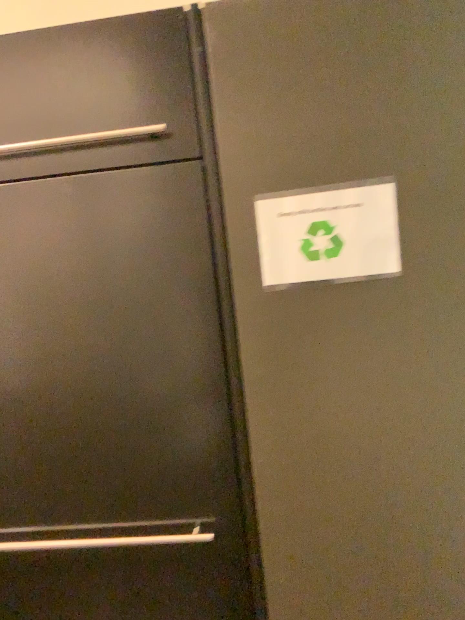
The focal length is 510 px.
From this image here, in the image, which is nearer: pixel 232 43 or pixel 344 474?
pixel 232 43

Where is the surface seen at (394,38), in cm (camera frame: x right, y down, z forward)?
(24, -39, 76)

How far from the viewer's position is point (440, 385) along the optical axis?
817 mm

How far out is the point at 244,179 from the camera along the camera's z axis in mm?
804

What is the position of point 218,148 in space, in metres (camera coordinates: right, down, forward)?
(-0.02, -0.24, 0.80)

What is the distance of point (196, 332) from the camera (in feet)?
2.75

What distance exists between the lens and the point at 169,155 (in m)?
0.81

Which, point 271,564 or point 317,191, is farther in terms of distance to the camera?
point 271,564

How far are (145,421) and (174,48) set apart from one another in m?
0.60

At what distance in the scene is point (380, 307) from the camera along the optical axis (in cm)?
81

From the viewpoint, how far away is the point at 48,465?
0.90 m

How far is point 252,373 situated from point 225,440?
13 cm

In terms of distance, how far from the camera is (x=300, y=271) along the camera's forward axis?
812mm

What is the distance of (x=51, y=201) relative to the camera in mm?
833

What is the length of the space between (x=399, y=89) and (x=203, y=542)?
0.80m

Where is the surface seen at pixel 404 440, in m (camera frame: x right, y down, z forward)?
(0.28, 0.22, 0.83)

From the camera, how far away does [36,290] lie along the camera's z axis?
85 cm

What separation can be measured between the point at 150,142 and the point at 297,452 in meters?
0.56

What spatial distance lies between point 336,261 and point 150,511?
526 mm

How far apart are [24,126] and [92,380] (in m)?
0.43

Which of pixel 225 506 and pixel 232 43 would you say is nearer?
pixel 232 43
